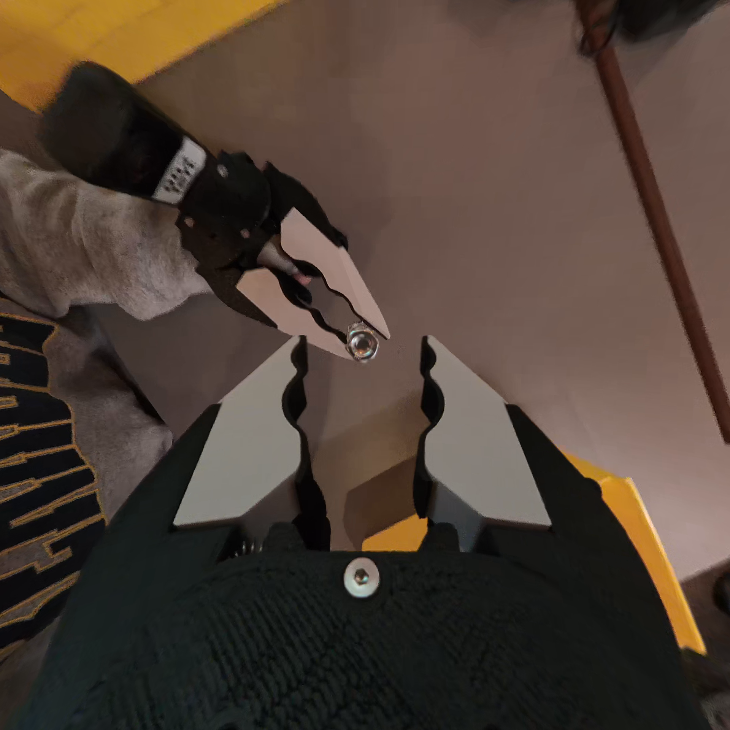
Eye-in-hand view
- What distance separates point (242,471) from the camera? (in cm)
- 7.3 cm
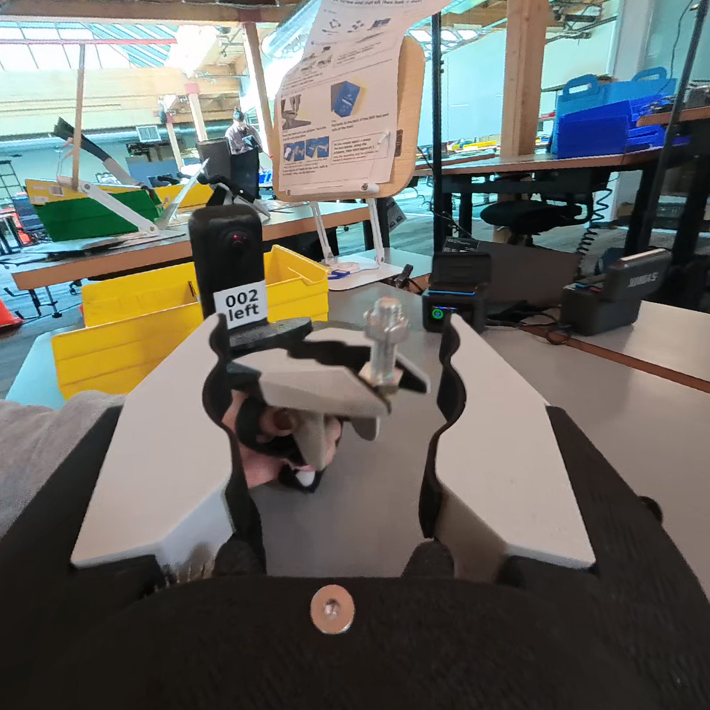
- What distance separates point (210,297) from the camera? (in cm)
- 24.6 cm
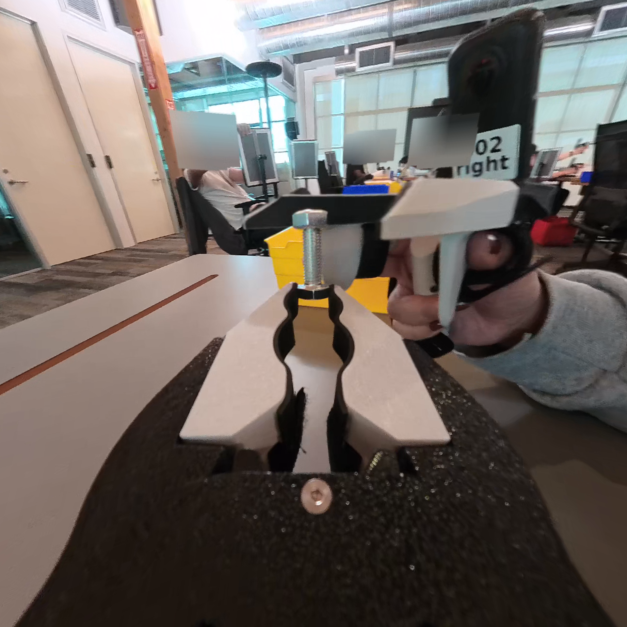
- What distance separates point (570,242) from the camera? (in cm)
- 304.2 cm
